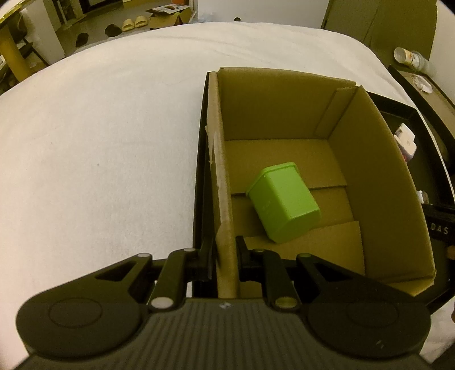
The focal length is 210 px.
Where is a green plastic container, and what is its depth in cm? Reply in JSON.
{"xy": [284, 205], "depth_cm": 15.7}
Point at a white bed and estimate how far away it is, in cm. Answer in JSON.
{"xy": [99, 142], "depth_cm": 25.2}
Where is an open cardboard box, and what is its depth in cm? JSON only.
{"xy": [219, 170], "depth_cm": 11.9}
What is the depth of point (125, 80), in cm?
30.6
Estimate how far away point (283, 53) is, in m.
0.34
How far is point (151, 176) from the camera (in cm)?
23.1
